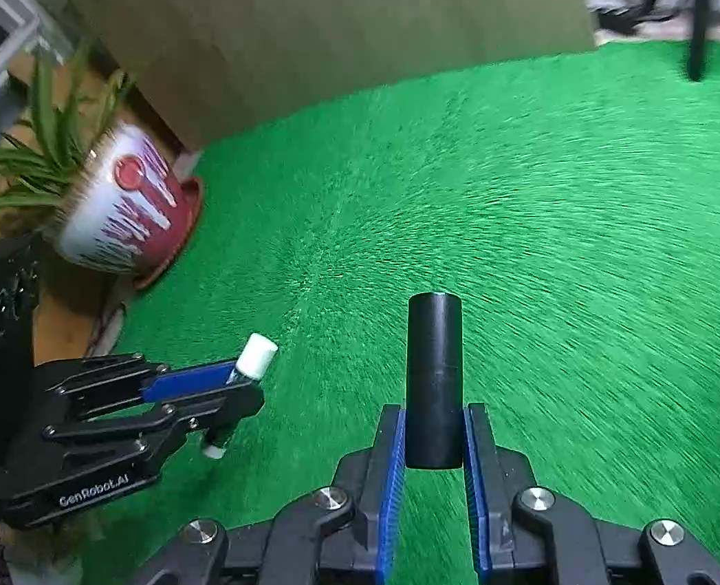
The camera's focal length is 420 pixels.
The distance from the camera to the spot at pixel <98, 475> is 13 centimeters.
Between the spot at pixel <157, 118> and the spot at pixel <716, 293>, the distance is 69 centimeters.
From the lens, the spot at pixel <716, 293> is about 15 centimeters away.
